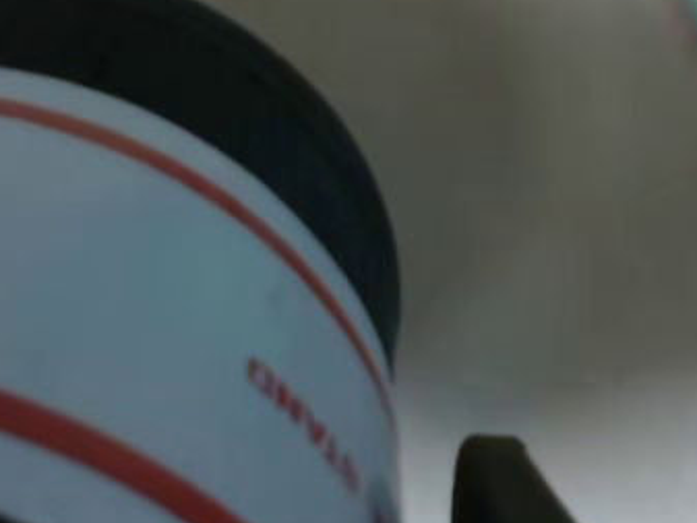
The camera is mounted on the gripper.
What's the range from the camera to pixel (571, 449)?
22.4 centimeters

What's the range from the camera to pixel (522, 1)?
20.0 centimeters

What's the range from the camera to pixel (648, 457)?
22.4 centimeters

What's the range from the camera to pixel (505, 178)?
20.9 centimeters

